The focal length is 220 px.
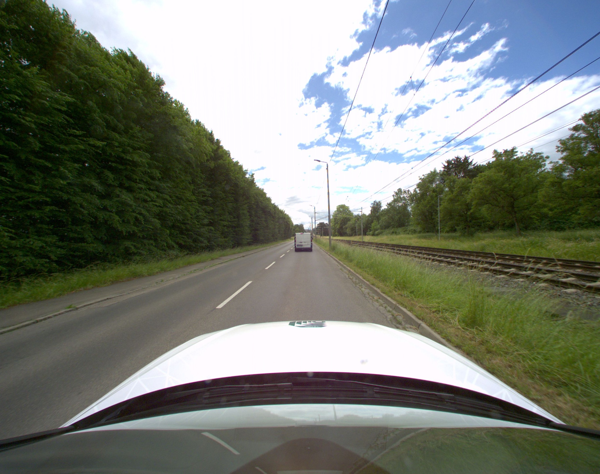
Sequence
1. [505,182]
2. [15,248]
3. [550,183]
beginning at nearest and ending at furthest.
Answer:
[15,248] → [550,183] → [505,182]

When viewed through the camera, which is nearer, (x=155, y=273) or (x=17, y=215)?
(x=17, y=215)

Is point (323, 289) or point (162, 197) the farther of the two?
point (162, 197)

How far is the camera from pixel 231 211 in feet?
94.2

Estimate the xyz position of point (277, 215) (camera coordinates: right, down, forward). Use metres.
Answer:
(-8.88, -6.77, 75.46)

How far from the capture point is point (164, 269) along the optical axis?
1179 centimetres

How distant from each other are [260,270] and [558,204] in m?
25.2

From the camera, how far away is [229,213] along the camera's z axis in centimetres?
2845

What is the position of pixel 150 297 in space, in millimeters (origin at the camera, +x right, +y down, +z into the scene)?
(-4046, 1618, 5921)

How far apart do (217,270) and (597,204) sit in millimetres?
25232

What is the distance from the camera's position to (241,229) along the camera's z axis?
96.7 ft

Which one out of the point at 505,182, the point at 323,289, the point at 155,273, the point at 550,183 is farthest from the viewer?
the point at 505,182

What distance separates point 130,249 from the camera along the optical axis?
1122 cm

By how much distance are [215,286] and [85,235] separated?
7.04 meters

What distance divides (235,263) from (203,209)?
30.8 ft

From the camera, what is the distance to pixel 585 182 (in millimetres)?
15731

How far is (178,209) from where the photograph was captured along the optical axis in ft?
47.5

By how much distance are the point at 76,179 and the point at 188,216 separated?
759 centimetres

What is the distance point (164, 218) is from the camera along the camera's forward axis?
1428 cm

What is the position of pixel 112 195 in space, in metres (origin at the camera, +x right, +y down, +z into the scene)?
(-10.24, -2.12, 11.96)

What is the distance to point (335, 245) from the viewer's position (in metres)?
21.1

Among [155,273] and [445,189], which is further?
[445,189]

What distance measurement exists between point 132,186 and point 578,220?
5283 cm
